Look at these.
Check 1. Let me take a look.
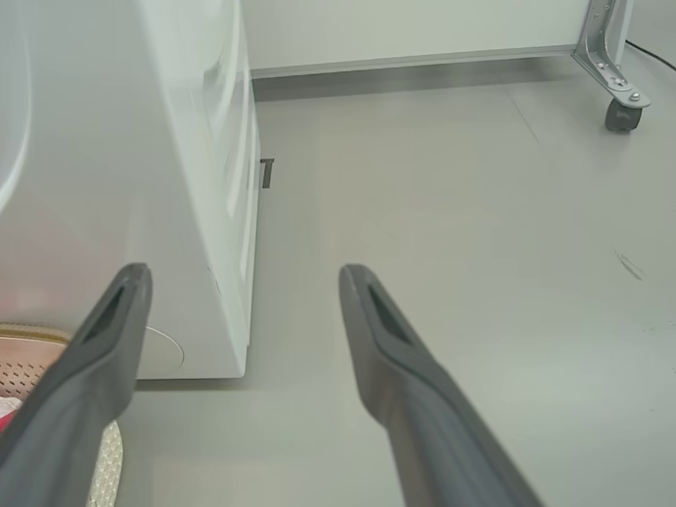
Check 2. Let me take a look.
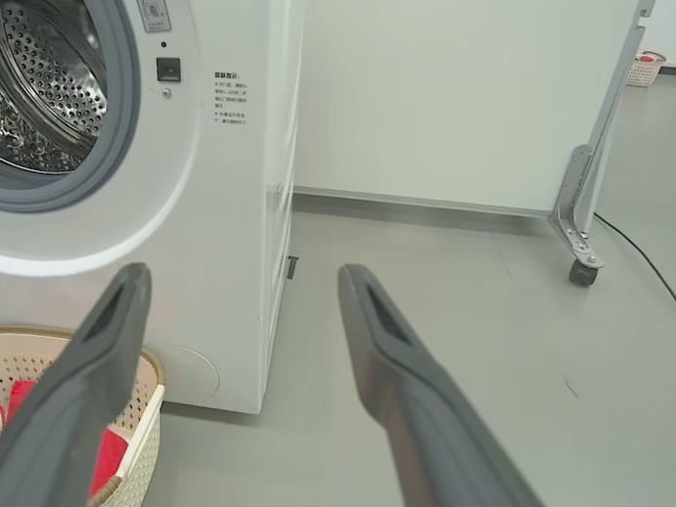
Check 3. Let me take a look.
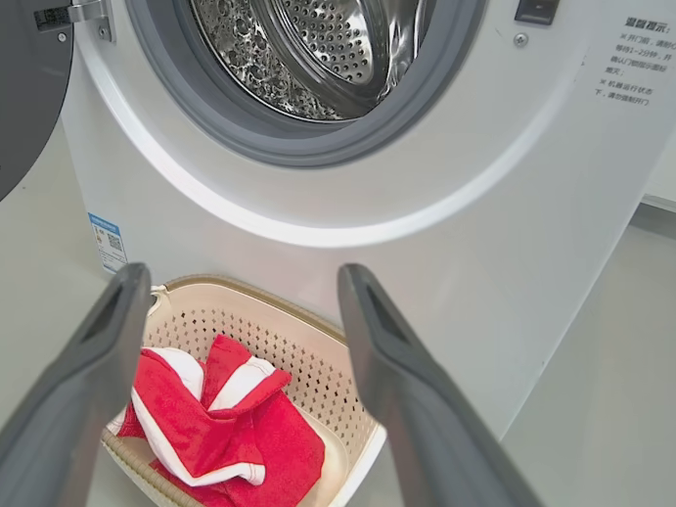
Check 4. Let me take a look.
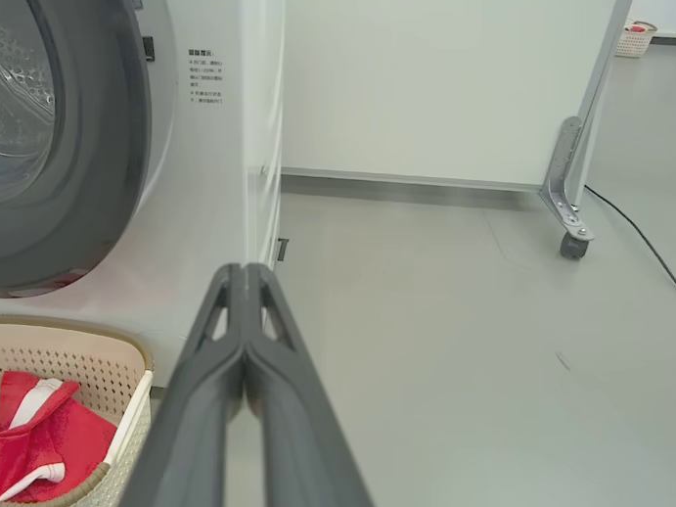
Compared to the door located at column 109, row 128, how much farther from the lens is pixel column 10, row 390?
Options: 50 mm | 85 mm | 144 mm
144 mm
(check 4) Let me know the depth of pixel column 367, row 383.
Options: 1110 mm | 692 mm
692 mm
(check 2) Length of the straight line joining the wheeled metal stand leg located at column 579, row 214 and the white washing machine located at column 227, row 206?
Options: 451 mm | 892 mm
892 mm
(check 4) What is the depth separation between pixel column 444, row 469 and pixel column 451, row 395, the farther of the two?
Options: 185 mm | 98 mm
98 mm
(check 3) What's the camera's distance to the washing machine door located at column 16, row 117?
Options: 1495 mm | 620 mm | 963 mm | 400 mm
400 mm
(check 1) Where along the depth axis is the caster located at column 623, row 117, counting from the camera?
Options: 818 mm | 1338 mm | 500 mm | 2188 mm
818 mm
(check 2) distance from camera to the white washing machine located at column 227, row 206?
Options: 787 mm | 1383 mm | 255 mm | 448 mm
448 mm
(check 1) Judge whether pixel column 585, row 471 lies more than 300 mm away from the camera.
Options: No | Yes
Yes
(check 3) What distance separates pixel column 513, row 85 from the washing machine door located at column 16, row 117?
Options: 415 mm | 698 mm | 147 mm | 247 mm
415 mm
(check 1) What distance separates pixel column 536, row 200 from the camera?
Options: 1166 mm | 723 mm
723 mm
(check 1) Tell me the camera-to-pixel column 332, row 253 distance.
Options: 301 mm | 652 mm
652 mm
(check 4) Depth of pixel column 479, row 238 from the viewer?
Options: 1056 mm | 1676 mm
1056 mm
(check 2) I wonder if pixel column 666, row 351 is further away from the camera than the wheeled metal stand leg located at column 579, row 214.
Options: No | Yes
No
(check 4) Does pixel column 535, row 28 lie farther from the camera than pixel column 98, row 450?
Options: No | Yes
Yes
